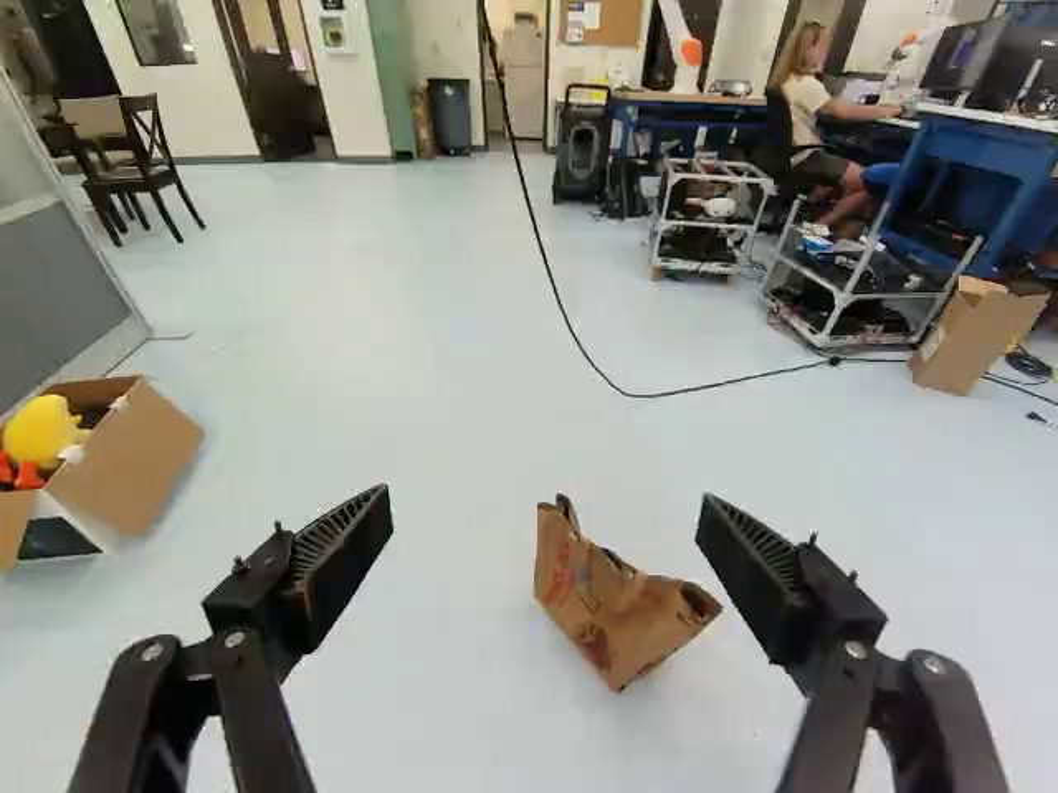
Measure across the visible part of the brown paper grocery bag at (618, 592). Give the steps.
Real size ≈ 36.4 cm
Endpoints: (543, 503), (671, 654)
Apparent size = sqrt((671 - 543)^2 + (654 - 503)^2) = 198 px
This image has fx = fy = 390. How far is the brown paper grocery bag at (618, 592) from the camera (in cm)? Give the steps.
Distance from the camera = focal length * real size / apparent size = 390 * 36.4 / 198 = 71.7 cm
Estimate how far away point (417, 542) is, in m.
1.11
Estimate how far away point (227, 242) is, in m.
2.94
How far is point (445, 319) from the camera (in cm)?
209.1
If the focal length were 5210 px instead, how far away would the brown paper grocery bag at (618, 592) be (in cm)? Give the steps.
Distance from the camera = focal length * real size / apparent size = 5210 * 36.4 / 198 = 957.8 cm
